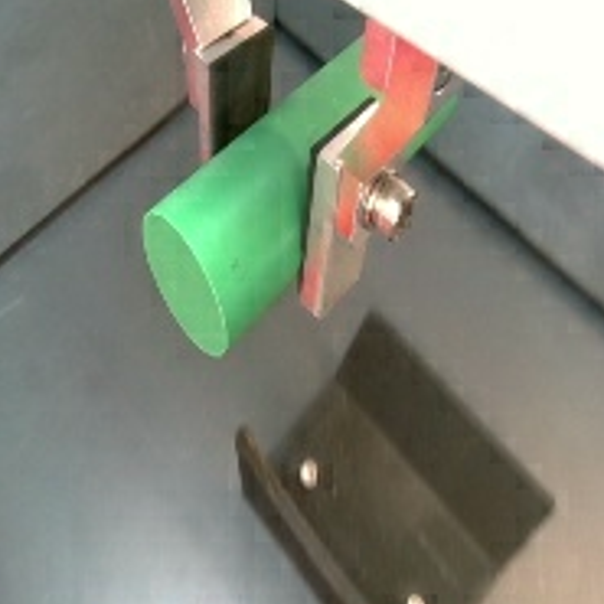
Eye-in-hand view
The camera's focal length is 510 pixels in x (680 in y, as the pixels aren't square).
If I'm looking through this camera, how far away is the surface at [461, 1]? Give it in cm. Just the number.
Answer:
7.2
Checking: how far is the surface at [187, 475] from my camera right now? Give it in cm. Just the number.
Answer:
29.3
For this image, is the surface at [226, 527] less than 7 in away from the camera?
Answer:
no
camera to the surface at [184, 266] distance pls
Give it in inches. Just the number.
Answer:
5.0
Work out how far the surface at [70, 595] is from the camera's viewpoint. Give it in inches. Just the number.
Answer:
10.3
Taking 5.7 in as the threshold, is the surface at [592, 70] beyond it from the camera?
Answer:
no
